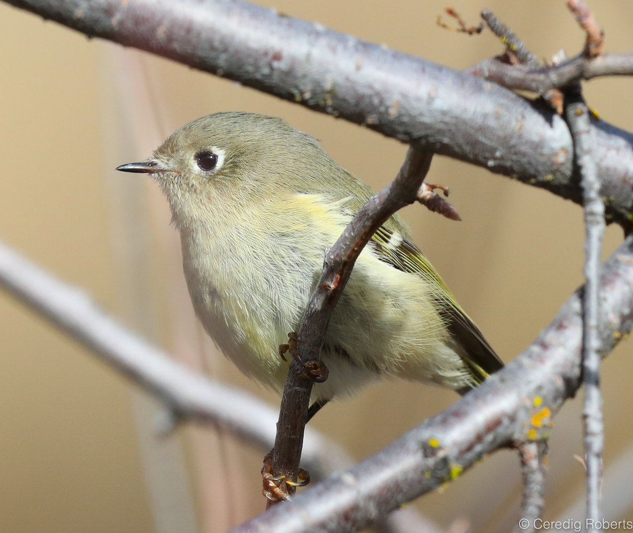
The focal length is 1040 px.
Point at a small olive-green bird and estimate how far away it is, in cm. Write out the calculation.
Pixel: (281, 249)
Endpoints: (164, 144), (465, 391)
Apparent span = sqrt((465 - 164)^2 + (391 - 144)^2) = 389 px
True span ≈ 8.0 cm
Depth = focal length * true span / apparent span = 1040 * 8.0 / 389 = 21.4 cm
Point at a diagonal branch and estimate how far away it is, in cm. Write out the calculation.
Pixel: (328, 304)
Endpoints: (272, 471), (409, 149)
Apparent span = sqrt((409 - 272)^2 + (471 - 149)^2) = 350 px
True span ≈ 5.6 cm
Depth = focal length * true span / apparent span = 1040 * 5.6 / 350 = 16.6 cm
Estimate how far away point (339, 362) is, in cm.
21.1
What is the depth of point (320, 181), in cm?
22.2
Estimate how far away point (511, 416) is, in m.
0.153
